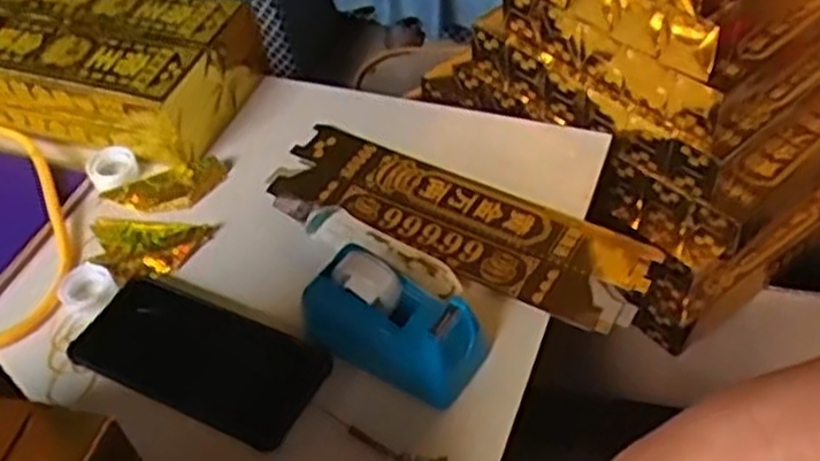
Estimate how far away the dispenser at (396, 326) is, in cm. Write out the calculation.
Endpoints: (308, 284), (477, 372)
Real span ~ 11.8 cm
Span in the image = sqrt((477 - 308)**2 + (372 - 284)**2) = 191 px
Focal length ~ 860 px
Distance = focal length * real span / span in the image = 860 * 11.8 / 191 = 53.1 cm
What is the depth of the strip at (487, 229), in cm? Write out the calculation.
Endpoints: (290, 152), (644, 293)
Real span ~ 27.5 cm
Span in the image = sqrt((644 - 290)**2 + (293 - 152)**2) = 381 px
Distance = focal length * real span / span in the image = 860 * 27.5 / 381 = 62.1 cm
